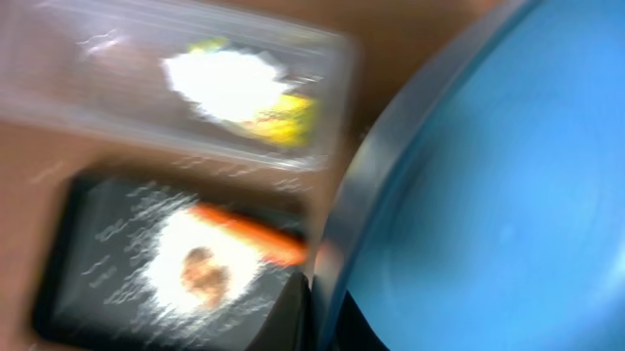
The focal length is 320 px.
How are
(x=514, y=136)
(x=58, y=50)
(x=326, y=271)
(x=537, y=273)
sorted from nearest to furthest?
(x=326, y=271) → (x=514, y=136) → (x=537, y=273) → (x=58, y=50)

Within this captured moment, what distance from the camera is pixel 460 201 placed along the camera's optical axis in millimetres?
102

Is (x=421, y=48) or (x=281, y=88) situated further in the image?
(x=421, y=48)

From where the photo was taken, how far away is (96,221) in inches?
14.21

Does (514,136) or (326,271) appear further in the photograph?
(514,136)

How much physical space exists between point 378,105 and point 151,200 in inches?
11.51

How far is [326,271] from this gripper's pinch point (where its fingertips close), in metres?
0.027

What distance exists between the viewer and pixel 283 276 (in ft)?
1.202

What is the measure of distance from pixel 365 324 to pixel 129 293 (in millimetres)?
381

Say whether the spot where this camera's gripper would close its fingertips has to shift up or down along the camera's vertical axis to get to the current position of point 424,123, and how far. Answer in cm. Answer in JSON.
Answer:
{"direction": "up", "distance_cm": 4.3}

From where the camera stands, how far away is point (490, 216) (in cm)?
11.0

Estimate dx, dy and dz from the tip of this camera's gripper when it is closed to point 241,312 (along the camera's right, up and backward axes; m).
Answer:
(-0.083, -0.122, -0.265)

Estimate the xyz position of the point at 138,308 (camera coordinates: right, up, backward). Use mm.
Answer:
(-200, -150, -355)

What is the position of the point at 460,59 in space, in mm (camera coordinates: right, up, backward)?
(26, 21, -56)

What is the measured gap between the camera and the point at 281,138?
1.230 feet

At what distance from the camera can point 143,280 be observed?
1.173 feet

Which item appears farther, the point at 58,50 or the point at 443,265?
the point at 58,50

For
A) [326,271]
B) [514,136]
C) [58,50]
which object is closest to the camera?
[326,271]

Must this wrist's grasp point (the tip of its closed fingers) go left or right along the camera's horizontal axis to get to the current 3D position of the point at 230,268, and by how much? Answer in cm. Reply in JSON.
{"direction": "left", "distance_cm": 9.5}

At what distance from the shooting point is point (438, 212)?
0.101m

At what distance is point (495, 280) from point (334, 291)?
0.088m

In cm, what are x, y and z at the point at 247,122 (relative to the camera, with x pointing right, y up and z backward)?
(-7.9, 6.2, -37.0)

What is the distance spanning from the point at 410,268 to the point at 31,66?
446 millimetres

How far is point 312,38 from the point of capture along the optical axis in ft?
1.308

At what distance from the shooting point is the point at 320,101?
391 mm

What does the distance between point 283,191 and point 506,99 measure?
0.305 metres

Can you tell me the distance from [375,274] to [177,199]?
0.324m
